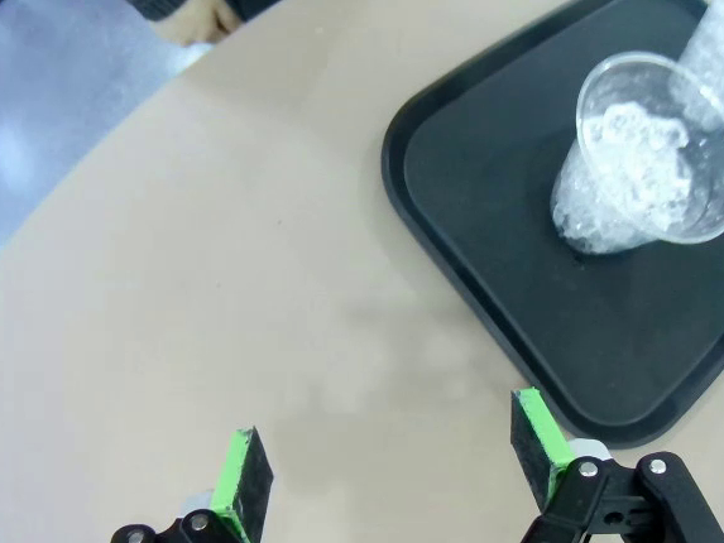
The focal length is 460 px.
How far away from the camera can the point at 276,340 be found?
0.920ft

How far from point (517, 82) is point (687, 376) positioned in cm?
23.1

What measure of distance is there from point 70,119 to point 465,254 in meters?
1.74

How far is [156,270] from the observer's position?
0.30 metres

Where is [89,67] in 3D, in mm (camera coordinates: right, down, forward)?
(-1082, -810, 1463)

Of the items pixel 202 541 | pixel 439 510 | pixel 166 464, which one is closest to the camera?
pixel 202 541

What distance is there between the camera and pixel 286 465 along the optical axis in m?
0.27

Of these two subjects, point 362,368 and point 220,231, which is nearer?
point 362,368

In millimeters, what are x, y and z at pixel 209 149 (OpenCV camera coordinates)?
(-110, -88, 310)

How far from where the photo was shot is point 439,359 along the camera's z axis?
0.27 metres

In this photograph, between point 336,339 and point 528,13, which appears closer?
point 336,339

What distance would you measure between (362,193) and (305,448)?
164 millimetres

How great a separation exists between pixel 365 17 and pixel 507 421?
30.2 cm

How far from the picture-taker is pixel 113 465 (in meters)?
0.28

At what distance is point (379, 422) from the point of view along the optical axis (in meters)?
0.26

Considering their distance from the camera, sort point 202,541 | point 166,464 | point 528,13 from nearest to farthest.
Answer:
point 202,541 → point 166,464 → point 528,13

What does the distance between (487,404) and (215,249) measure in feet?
0.66

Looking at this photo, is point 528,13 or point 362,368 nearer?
point 362,368

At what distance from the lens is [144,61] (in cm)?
141.6

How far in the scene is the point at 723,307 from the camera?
24.5 centimetres

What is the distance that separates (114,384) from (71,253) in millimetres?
112

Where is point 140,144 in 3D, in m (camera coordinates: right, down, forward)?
(-0.173, -0.100, 0.321)

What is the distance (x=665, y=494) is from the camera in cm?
7.6
